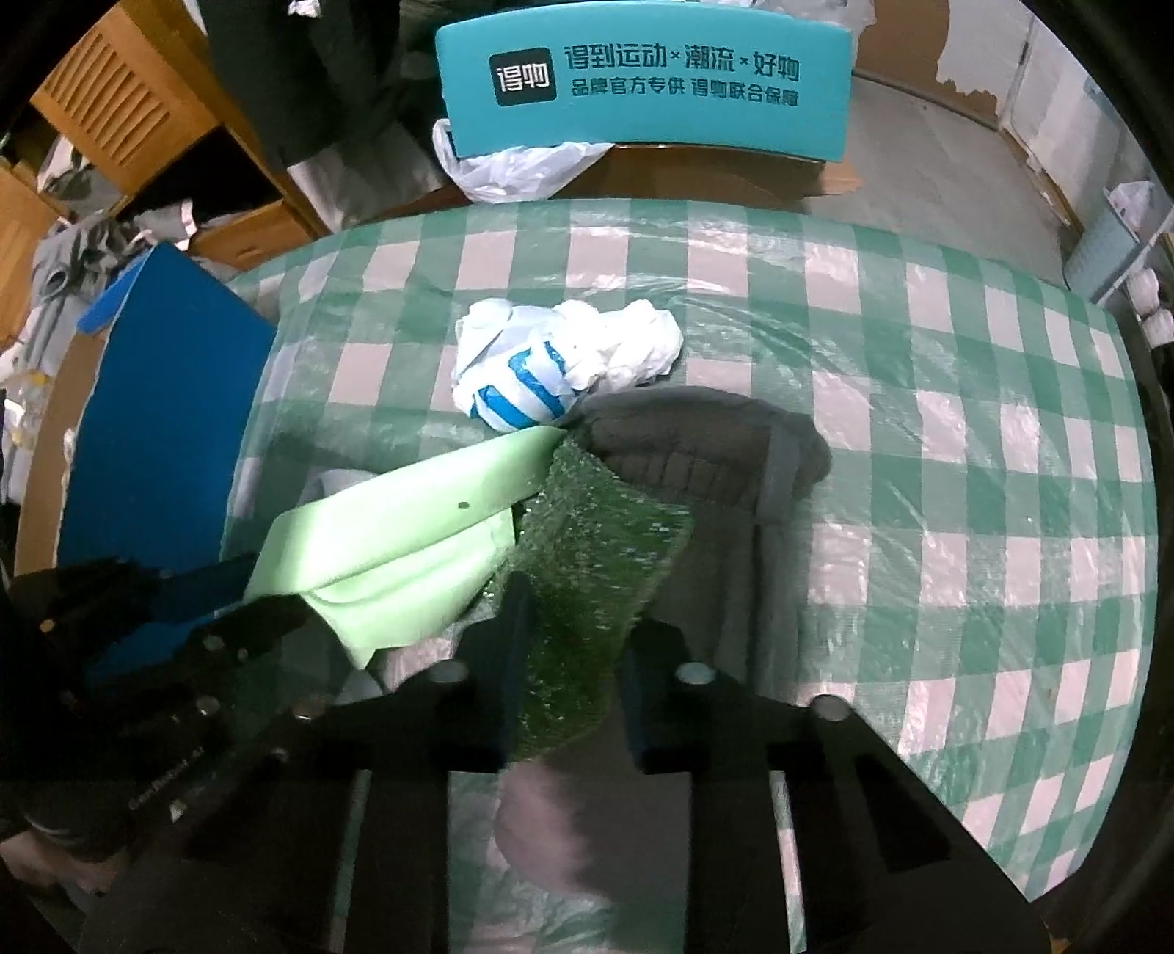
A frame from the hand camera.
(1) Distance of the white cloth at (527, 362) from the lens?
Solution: 15.9 centimeters
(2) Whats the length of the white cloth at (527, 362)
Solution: 8.6 centimeters
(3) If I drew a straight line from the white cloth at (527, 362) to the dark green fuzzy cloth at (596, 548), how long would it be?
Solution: 7.8 centimeters
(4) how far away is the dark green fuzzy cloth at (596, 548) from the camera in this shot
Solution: 11.3 centimeters
